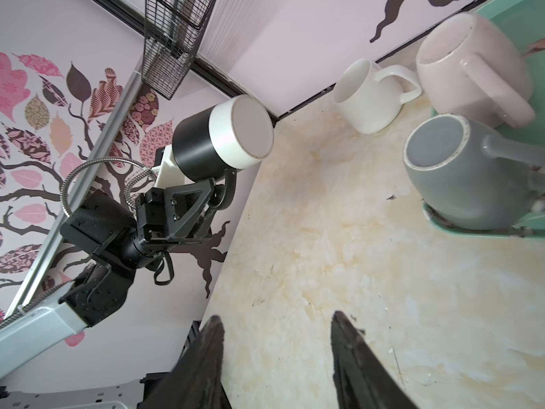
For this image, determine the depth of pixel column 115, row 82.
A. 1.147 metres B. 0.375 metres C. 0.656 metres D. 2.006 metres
C
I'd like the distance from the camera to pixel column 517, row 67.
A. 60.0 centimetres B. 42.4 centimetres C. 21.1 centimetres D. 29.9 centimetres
C
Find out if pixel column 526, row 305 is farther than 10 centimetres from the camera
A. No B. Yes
B
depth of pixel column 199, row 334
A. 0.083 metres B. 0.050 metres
A
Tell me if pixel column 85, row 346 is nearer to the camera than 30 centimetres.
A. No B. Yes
A
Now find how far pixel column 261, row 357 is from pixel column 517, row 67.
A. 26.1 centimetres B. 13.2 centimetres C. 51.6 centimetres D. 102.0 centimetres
C
